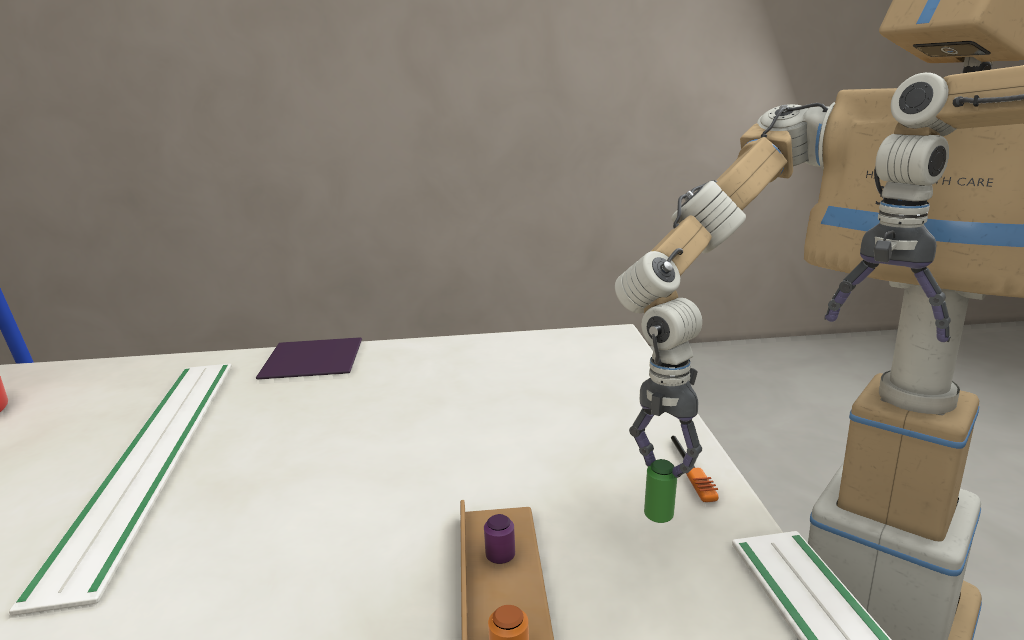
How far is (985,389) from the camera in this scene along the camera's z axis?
3.292 m

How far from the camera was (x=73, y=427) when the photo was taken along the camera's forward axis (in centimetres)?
162.8

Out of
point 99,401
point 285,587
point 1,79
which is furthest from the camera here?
point 1,79

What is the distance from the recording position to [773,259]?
3852 mm

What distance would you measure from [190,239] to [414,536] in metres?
2.937

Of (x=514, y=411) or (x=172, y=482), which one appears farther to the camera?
(x=514, y=411)

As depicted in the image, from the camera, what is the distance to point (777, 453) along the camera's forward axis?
2823mm

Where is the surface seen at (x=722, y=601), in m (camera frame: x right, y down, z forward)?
(0.321, 0.429, 1.016)

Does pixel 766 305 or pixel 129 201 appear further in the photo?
pixel 766 305

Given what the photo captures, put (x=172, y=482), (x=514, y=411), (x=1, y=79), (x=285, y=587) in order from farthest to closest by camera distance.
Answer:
1. (x=1, y=79)
2. (x=514, y=411)
3. (x=172, y=482)
4. (x=285, y=587)

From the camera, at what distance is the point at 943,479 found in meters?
1.171

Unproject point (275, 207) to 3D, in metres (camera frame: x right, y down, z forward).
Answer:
(-1.253, -0.596, 3.531)

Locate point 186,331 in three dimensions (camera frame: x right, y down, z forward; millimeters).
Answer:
(-1818, 64, 3723)

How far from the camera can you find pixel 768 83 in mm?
3513

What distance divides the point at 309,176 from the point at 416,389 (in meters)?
2.133

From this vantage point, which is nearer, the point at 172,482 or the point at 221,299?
the point at 172,482

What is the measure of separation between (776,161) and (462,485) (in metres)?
0.843

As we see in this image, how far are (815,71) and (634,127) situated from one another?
0.992 m

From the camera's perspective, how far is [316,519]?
1246 millimetres

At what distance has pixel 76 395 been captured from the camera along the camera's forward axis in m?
1.800

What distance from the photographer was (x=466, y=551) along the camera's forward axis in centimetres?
112.3

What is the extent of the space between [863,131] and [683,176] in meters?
2.595

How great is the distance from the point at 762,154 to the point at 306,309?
3037 mm
